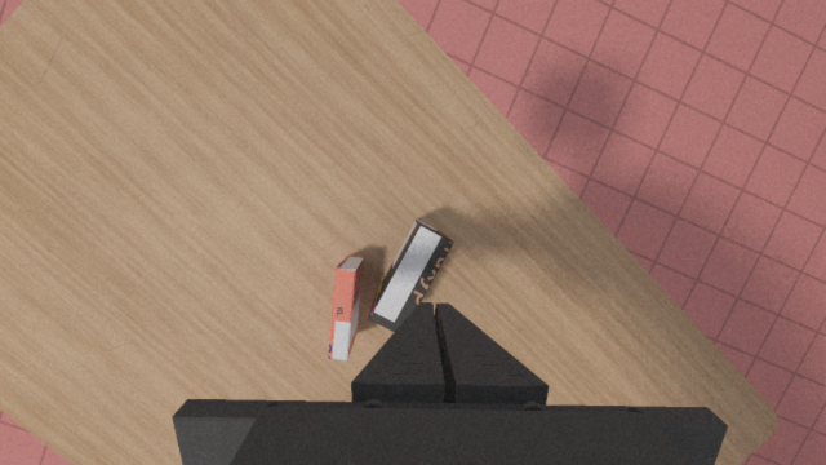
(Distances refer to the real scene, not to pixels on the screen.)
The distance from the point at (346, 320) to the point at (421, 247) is 62mm.
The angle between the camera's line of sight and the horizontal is 84 deg.
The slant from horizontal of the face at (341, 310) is 0 deg.
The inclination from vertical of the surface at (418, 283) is 90 deg.
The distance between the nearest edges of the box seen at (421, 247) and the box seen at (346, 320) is 10mm.
